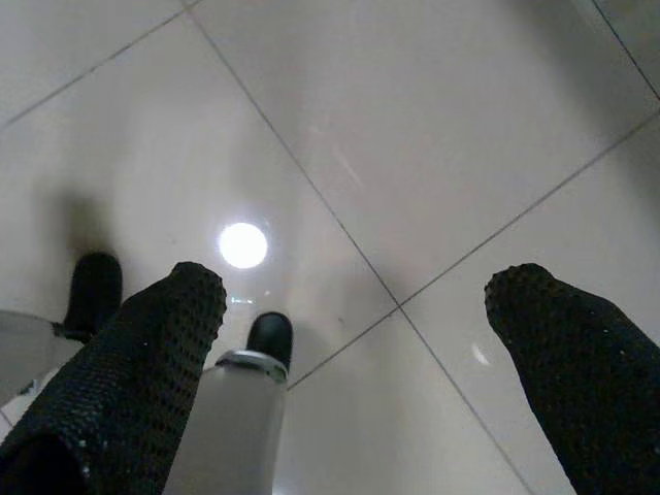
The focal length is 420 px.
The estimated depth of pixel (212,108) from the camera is 60 centimeters.
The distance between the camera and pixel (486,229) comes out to 63 centimeters.
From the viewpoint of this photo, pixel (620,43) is 67 centimeters away.
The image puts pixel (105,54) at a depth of 59 centimeters.
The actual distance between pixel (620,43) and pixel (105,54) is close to 79 centimeters.
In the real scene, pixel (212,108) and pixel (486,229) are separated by 44 centimeters, point to point.
